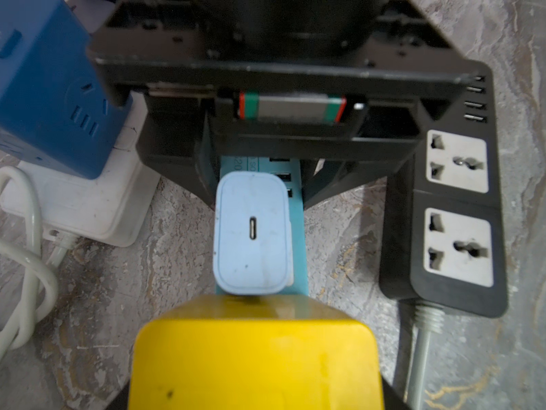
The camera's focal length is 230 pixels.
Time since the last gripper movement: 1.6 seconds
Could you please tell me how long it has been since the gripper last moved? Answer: It has been 1.6 seconds since the gripper last moved.
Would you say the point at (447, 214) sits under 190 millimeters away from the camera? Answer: yes
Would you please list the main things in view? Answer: In view are a pale blue charger, a black power strip, a white power strip, a blue cube-shaped adapter, some cables, a yellow object and a black gripper.
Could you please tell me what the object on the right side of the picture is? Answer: A black power strip
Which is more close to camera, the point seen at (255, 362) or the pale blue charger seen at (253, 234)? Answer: point seen at (255, 362)
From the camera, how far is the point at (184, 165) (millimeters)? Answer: 79
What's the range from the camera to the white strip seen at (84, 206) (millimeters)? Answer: 125
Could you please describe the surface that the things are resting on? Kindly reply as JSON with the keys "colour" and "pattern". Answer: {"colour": "grey", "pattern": "marbled"}
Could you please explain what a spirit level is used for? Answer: A spirit level is used to check whether a surface is perfectly horizontal or vertical.
